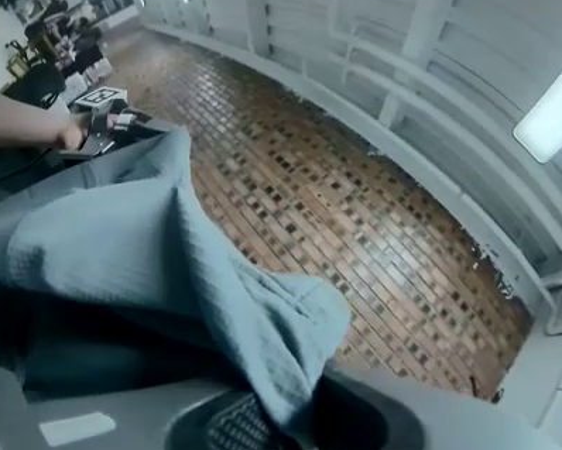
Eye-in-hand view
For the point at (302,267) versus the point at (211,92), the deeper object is the point at (211,92).
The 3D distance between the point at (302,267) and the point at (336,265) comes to 6.5 inches.
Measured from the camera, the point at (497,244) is 35.0 inches away.
